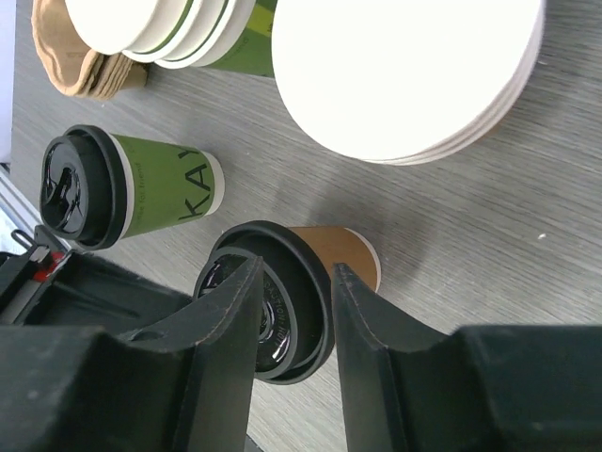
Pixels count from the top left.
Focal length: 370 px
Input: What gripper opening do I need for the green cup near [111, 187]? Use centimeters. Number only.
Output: 7.5
